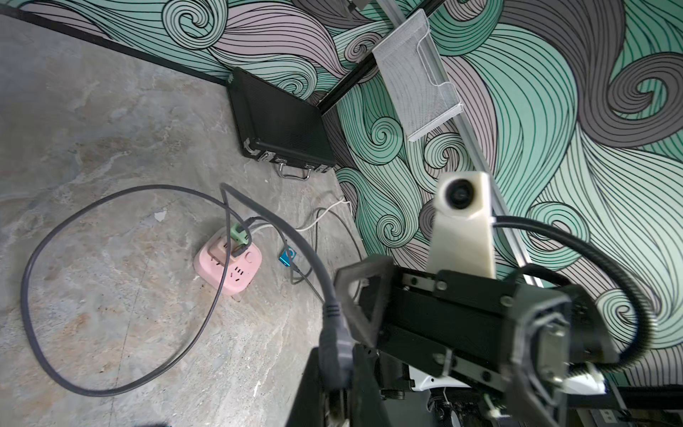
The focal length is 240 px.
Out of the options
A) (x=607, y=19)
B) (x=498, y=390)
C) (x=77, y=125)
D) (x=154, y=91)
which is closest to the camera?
(x=498, y=390)

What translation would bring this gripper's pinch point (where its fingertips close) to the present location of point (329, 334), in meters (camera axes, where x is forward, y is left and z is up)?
(-0.009, 0.003, 0.011)

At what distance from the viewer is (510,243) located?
62.4cm

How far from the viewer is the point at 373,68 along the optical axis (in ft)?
2.593

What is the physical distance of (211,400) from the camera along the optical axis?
35.9cm

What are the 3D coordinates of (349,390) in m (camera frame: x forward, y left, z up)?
(0.078, -0.004, -0.052)

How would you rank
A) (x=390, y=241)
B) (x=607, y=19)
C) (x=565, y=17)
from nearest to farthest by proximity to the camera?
(x=607, y=19) < (x=565, y=17) < (x=390, y=241)

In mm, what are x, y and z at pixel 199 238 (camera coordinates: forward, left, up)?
(432, 247, -35)

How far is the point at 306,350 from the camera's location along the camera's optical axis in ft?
1.665

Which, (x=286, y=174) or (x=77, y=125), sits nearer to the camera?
(x=77, y=125)

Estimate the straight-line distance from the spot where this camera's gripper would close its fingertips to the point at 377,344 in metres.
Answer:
0.105

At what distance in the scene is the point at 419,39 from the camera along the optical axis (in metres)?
0.636

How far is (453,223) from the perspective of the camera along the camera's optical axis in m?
0.184

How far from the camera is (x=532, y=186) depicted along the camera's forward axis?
0.605 metres

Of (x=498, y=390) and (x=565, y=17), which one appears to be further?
(x=565, y=17)

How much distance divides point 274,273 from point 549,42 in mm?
801

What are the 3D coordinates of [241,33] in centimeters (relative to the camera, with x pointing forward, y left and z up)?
(55.5, 22.2, 40.2)

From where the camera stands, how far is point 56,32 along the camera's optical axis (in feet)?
1.265

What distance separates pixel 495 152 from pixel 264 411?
0.758 metres

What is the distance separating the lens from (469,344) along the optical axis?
15.7 cm

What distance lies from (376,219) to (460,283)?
2.291 feet

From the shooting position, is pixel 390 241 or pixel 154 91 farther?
pixel 390 241

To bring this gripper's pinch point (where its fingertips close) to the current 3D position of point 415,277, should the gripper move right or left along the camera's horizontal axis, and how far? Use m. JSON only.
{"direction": "right", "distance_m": 0.063}

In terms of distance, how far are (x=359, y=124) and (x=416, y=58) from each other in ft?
0.854

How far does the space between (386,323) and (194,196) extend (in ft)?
1.380

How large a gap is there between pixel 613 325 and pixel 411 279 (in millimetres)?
711

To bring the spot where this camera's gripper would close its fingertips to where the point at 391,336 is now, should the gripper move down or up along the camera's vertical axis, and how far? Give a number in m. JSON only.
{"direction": "down", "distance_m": 0.035}
